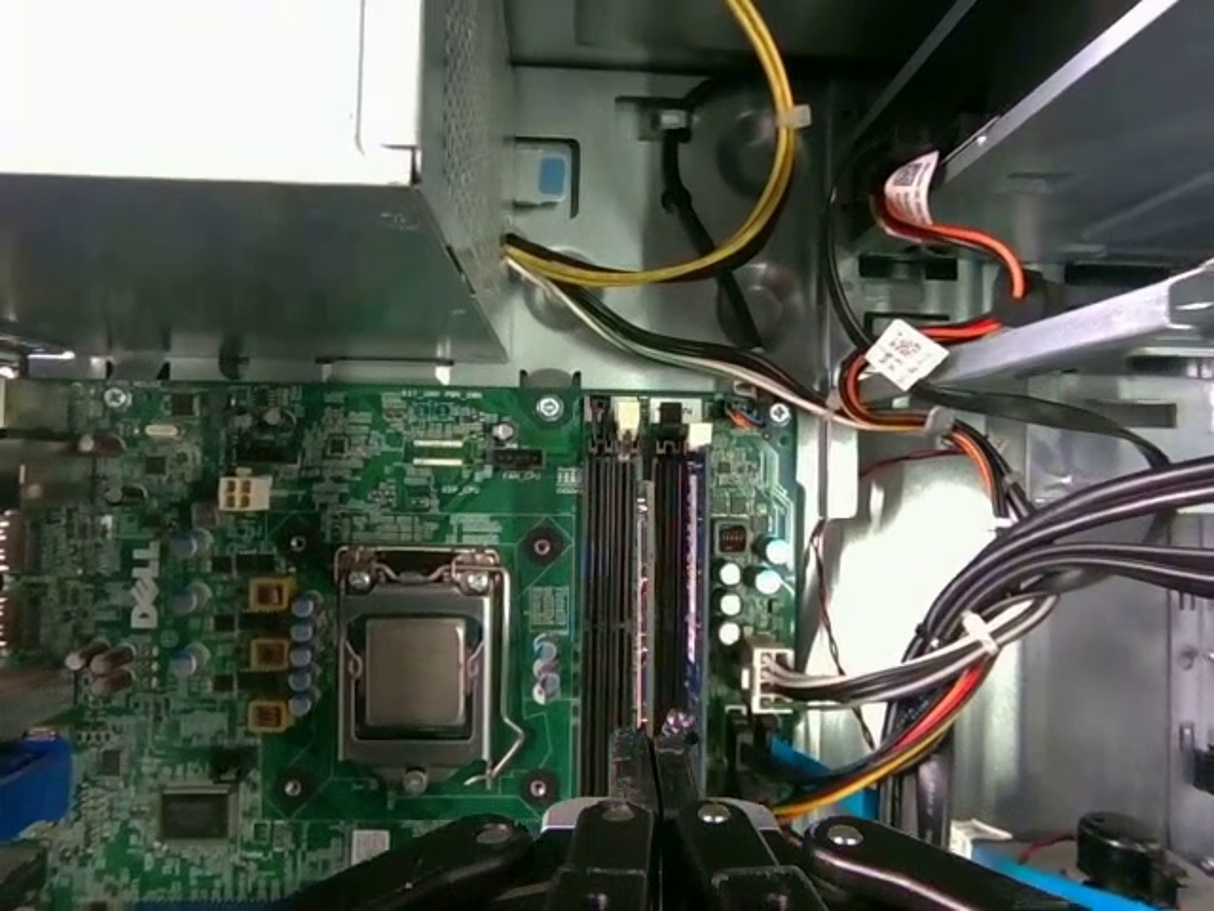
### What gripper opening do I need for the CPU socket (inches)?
1.8

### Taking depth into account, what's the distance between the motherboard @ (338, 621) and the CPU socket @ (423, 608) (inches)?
1.1

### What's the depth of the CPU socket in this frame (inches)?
9.0

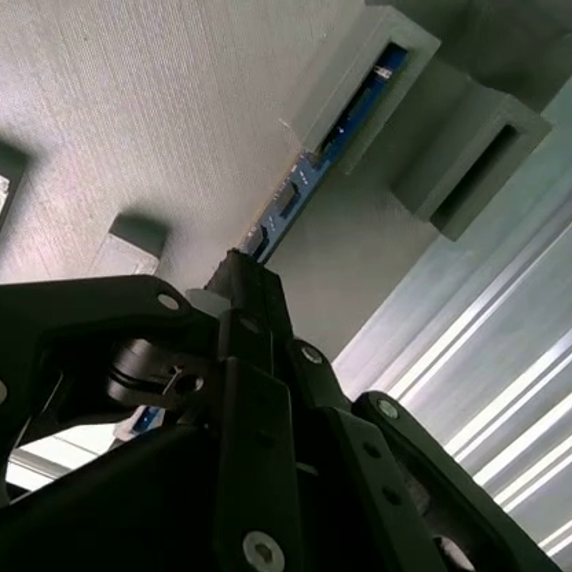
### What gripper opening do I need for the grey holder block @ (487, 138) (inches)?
0.9

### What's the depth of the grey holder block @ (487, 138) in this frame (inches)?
5.2

